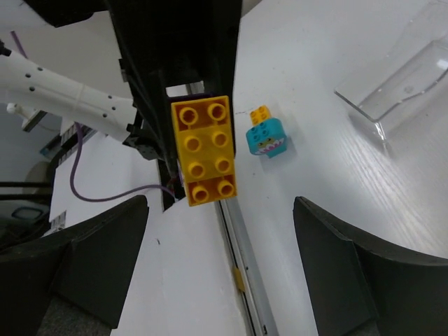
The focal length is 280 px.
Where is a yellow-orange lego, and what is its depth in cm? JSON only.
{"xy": [204, 148], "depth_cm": 15.7}
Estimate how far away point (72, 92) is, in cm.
41.6
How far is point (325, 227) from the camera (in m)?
0.098
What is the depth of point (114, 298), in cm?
10.9
